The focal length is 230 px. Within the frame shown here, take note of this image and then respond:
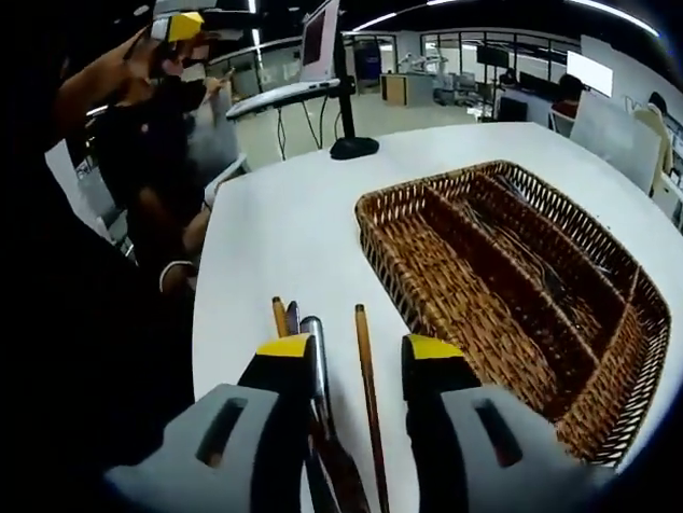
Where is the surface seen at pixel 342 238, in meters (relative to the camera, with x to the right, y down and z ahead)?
(0.001, -0.020, 0.260)

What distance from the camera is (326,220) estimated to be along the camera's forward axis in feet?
0.947

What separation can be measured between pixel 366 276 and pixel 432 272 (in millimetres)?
63

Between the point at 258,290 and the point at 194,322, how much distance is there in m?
0.086

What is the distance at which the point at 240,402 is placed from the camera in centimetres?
6.0

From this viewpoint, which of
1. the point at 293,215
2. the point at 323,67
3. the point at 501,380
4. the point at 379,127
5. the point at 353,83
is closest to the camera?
the point at 501,380

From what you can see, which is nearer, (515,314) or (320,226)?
(515,314)

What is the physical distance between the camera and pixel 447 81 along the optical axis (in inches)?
147.51

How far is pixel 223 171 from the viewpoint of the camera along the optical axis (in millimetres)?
753

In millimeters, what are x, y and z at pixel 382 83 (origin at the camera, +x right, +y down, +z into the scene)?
(931, -4064, 4176)

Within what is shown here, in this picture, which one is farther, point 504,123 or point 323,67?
point 504,123

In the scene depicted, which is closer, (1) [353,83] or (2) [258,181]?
(2) [258,181]

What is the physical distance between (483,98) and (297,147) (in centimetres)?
437.5

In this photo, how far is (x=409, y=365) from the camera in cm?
8.9

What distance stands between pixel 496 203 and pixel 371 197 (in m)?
0.156

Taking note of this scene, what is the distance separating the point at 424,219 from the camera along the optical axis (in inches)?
9.79

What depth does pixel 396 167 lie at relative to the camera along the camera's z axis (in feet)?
1.191

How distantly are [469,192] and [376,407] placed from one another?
0.269 metres

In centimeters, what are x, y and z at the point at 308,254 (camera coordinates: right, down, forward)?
(-3.6, -0.2, 25.0)

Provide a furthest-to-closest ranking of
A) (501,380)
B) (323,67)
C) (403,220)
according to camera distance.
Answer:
(323,67) > (403,220) > (501,380)

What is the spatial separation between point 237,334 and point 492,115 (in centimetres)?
482.6

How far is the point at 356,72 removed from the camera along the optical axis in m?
4.775

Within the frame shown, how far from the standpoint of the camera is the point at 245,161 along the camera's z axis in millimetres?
758
